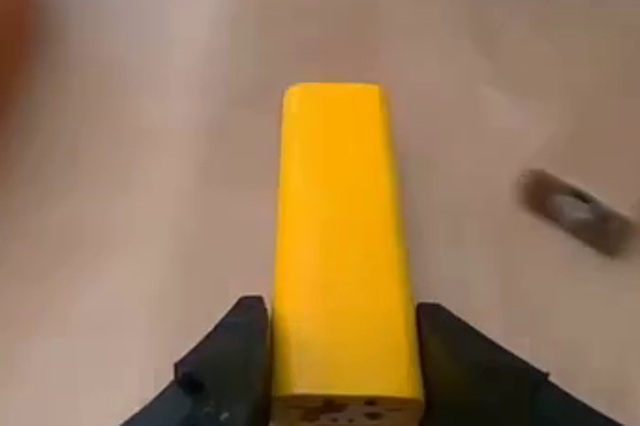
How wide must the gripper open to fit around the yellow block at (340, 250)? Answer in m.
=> That'd be about 0.022 metres.
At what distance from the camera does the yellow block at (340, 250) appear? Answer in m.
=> Close to 0.102 metres.
